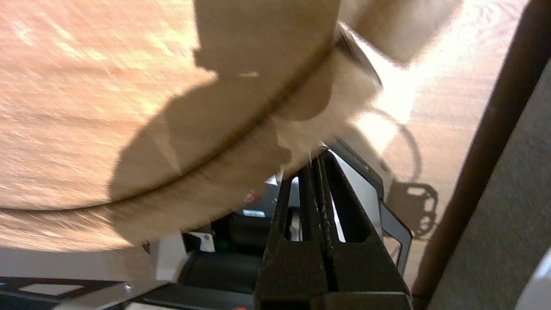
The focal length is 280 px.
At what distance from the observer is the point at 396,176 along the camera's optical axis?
0.73 m

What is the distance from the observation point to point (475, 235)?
600mm

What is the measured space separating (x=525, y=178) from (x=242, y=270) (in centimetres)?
50.4

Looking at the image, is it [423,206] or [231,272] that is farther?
[423,206]

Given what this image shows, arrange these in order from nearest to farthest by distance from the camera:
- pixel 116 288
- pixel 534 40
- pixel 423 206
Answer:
pixel 116 288 → pixel 534 40 → pixel 423 206

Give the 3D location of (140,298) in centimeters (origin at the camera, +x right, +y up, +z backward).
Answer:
(-16.9, -17.6, -34.3)

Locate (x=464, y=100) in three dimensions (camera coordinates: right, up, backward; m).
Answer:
(0.414, 0.124, -0.605)

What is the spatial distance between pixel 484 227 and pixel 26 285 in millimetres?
789

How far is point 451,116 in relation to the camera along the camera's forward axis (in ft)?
2.05

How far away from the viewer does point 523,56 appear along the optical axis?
1.764ft

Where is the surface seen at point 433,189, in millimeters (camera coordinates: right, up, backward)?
(413, -87, -726)

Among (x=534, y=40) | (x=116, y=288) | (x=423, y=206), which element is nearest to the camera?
(x=116, y=288)

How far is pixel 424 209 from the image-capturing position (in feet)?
2.49

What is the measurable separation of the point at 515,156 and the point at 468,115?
0.479 ft

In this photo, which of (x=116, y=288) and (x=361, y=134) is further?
(x=361, y=134)

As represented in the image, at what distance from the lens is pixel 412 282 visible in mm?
888

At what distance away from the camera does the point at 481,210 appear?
590mm

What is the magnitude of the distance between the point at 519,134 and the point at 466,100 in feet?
0.43

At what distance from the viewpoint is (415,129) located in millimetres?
657

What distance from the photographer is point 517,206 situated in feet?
1.59

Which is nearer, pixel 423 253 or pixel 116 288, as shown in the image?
pixel 116 288

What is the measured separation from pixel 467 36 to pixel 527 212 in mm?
340

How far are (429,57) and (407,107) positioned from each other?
0.380ft
